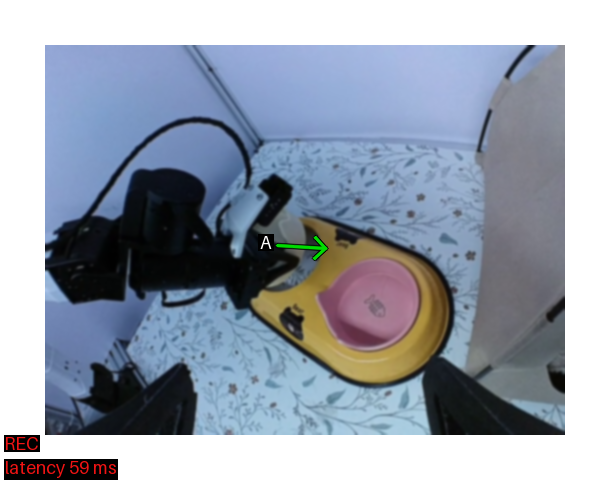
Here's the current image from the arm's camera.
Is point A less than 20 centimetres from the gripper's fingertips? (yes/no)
No
